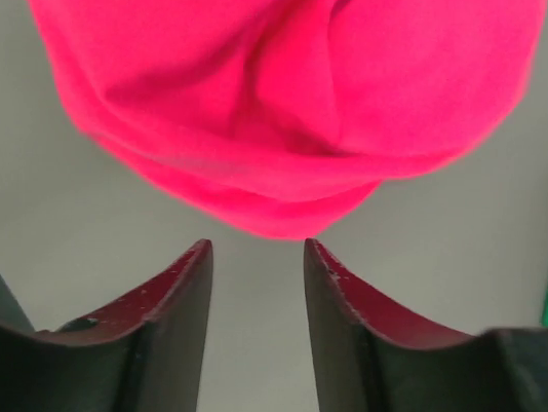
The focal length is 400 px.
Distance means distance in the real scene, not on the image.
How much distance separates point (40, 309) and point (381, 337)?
0.865 ft

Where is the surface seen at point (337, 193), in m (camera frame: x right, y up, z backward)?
(0.044, 0.009, -0.283)

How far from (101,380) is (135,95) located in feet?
0.62

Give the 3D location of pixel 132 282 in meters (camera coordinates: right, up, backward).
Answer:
(-0.097, -0.052, -0.275)

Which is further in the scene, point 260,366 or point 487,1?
point 260,366

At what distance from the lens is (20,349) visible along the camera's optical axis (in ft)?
0.12

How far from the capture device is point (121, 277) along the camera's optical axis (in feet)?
0.89

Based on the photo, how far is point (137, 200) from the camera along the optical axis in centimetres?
25.4

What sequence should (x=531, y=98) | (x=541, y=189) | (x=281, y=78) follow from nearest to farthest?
(x=281, y=78) < (x=531, y=98) < (x=541, y=189)

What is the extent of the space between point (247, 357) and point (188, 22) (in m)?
0.26

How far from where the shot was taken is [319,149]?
0.828 ft

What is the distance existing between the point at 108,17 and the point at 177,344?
0.18 meters

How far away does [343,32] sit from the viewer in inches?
9.04

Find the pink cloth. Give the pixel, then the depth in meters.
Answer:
[278,78], 0.227 meters

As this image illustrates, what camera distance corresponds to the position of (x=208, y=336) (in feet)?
1.03

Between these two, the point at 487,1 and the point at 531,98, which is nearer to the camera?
the point at 487,1

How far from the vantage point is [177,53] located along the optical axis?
0.696ft

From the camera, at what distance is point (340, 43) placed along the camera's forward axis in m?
0.23
